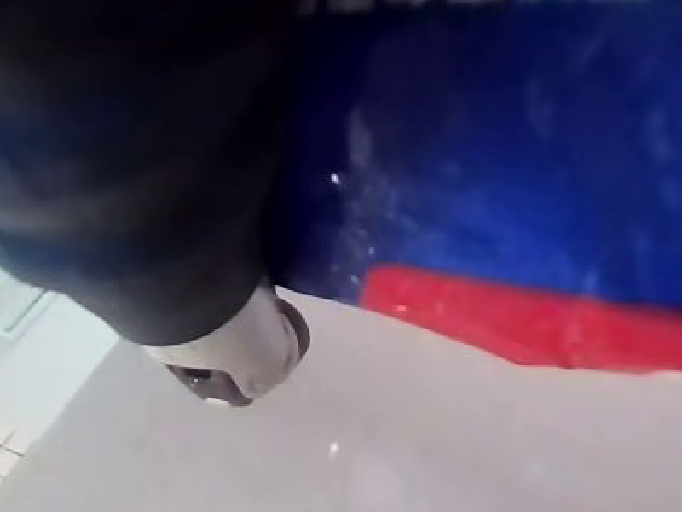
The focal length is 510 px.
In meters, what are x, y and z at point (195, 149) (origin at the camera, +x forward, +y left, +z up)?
(0.057, 0.016, 0.012)

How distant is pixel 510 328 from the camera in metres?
0.070

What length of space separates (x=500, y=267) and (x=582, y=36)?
2.6 cm

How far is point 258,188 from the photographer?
0.069m

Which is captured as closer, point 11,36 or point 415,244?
point 11,36

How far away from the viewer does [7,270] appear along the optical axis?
0.216 ft

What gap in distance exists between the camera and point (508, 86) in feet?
0.173

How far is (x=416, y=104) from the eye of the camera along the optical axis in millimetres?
57

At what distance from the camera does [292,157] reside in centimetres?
6.8

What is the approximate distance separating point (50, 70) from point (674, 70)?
5.4 centimetres

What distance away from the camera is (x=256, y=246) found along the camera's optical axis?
8.1 centimetres

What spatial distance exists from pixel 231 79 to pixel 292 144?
0.045ft

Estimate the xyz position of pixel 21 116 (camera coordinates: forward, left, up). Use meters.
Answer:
(0.050, 0.032, 0.014)

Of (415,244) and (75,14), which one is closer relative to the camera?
(75,14)

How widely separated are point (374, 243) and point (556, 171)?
0.026 meters

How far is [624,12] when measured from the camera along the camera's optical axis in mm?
47

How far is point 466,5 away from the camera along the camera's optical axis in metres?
0.051

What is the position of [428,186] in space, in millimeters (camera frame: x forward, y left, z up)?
(64, -10, 8)
